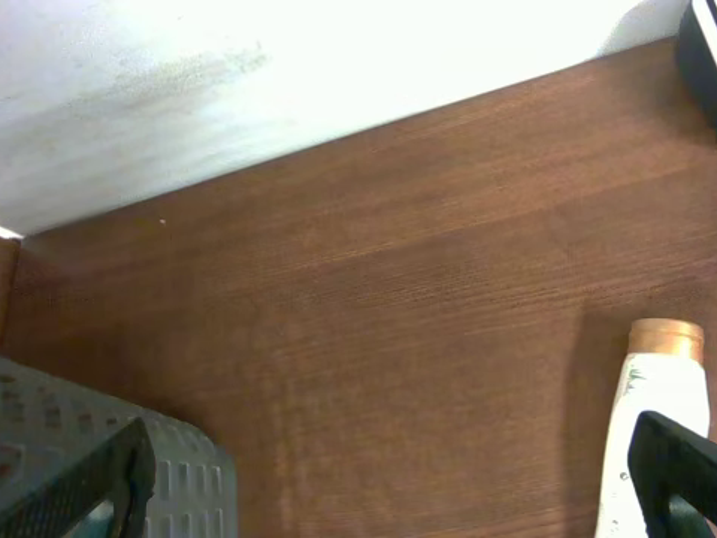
Query: Tell me the distance from the viewpoint to the point at x=184, y=65.
Result: 444 millimeters
Query: I'd like the distance from the camera to the point at x=73, y=293.
Result: 583 millimeters
Query: Depth reading at the point at x=339, y=431?
Result: 422 millimeters
Query: Compared with the point at x=269, y=23, is the point at x=283, y=192 farther from the camera? (yes/no)
Result: yes
Query: In this picture, how far from the camera is the point at x=227, y=138?
Result: 532 millimeters
